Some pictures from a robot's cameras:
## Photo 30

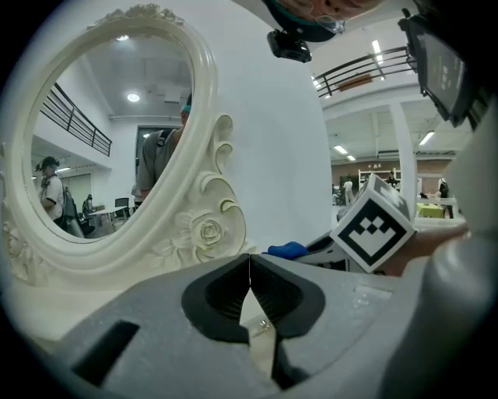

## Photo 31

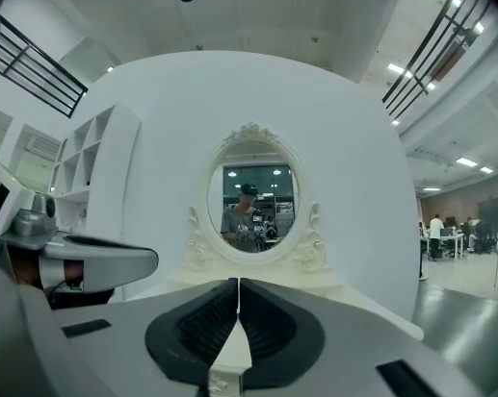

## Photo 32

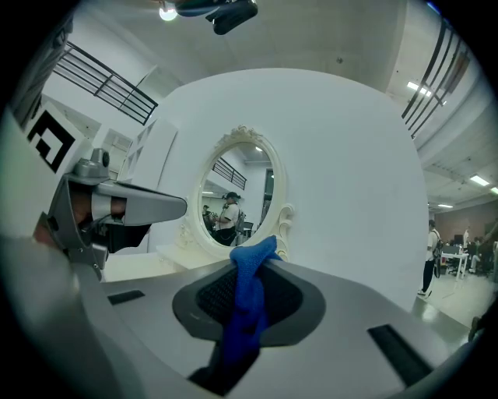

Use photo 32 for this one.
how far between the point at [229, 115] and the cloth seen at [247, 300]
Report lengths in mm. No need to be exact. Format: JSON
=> {"estimate_mm": 1009}
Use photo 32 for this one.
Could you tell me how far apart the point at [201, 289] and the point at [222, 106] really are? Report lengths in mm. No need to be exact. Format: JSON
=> {"estimate_mm": 1157}
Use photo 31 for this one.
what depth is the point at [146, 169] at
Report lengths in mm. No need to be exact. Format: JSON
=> {"estimate_mm": 811}
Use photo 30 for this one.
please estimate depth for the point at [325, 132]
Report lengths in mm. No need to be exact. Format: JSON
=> {"estimate_mm": 596}
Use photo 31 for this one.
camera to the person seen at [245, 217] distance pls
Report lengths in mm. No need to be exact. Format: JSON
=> {"estimate_mm": 697}
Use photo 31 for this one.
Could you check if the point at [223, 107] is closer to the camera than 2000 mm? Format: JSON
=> {"estimate": true}
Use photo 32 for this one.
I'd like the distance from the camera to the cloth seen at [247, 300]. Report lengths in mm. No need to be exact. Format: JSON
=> {"estimate_mm": 79}
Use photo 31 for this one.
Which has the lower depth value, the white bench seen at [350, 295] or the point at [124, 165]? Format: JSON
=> {"estimate": "white bench seen at [350, 295]"}
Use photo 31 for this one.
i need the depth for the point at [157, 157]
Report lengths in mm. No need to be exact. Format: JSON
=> {"estimate_mm": 809}
